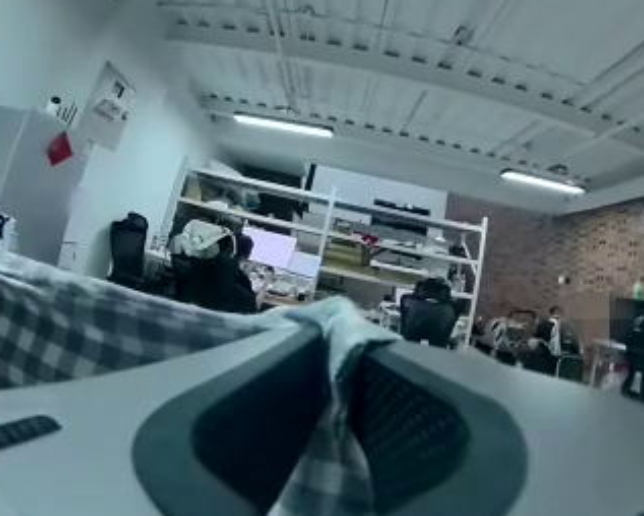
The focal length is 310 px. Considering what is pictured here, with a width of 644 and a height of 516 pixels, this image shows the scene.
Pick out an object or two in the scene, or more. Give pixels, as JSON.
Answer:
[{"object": "cloth", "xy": [315, 502]}]

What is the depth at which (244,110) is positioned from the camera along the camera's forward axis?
3.671 m

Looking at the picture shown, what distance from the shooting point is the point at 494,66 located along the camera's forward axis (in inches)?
73.27

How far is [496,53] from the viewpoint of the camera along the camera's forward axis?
5.662 feet

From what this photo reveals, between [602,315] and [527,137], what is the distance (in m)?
2.467

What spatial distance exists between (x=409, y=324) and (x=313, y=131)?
2.144 m

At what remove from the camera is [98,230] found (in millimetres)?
2242

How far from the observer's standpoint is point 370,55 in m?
2.102

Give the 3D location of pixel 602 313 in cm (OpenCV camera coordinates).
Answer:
(345.5, 88.5, 304.3)

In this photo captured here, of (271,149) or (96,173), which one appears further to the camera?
(271,149)

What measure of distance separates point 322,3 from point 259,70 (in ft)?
4.239

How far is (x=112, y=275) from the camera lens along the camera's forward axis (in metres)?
2.345

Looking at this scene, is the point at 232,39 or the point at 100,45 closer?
the point at 100,45

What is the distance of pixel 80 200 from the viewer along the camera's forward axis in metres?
1.947

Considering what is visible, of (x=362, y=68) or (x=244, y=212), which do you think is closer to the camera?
(x=362, y=68)

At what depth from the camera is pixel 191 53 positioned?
2626 millimetres

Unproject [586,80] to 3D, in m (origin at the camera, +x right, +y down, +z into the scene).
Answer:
(2.102, -1.287, 1.634)

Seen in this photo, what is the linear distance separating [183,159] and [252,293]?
2.456 m
